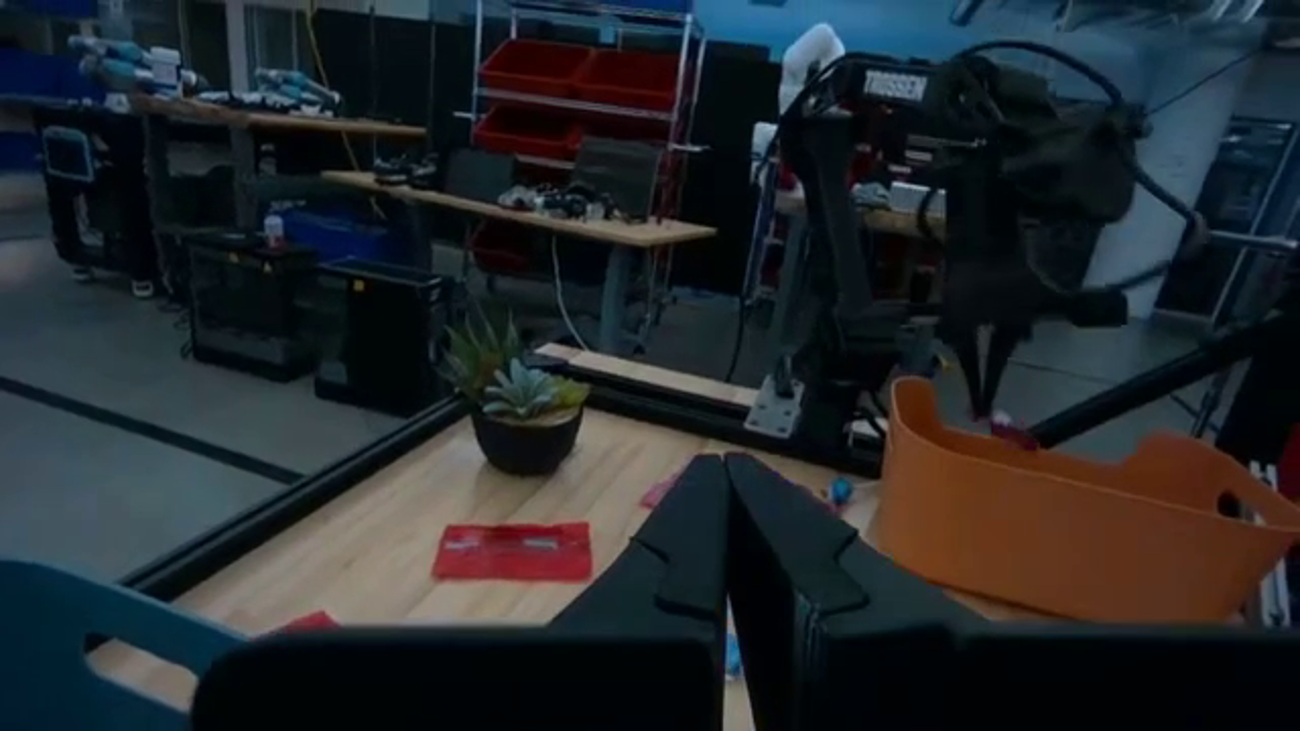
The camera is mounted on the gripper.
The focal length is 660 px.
Prompt: Compute the real length of the red packet @ (484, 551). Use centimetres. Roughly is fine.
Response: 11 cm.

Prompt: Depth comparison between the red packet @ (484, 551) and the plant @ (525, 392): which is farther?
Response: The plant.

Prompt: Can you tell how far the orange bin @ (1071, 537) is from the camera, in centimetres? Roughly is fine.
Response: 47 cm.

